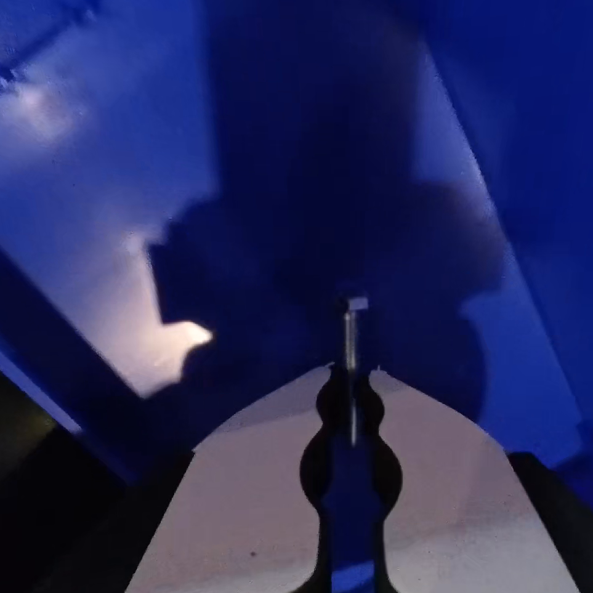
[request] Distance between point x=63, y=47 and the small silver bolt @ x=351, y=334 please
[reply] 3.5 inches.
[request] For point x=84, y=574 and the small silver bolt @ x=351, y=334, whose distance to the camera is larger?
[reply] The small silver bolt @ x=351, y=334.
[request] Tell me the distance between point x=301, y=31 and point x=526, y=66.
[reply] 2.1 inches.
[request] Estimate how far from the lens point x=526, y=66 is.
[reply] 3.9 inches.
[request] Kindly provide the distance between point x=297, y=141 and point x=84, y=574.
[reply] 4.2 inches.
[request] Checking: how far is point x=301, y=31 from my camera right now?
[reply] 5.1 inches.
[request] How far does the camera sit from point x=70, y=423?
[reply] 5.7 inches.
